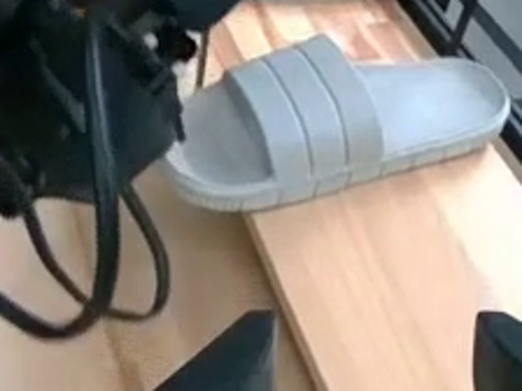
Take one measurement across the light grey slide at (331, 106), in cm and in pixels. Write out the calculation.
Actual size ≈ 9.7 cm
Opposite edges: (312, 37), (354, 185)
Apparent size = sqrt((354 - 312)^2 + (185 - 37)^2) = 154 px
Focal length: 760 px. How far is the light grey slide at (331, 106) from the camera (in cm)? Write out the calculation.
Distance = focal length * actual size / apparent size = 760 * 9.7 / 154 = 47.9 cm
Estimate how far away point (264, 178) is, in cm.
44.8
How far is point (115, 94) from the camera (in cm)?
29.2
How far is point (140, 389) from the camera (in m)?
0.423
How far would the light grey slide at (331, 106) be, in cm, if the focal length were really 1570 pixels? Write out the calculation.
Distance = focal length * actual size / apparent size = 1570 * 9.7 / 154 = 98.9 cm
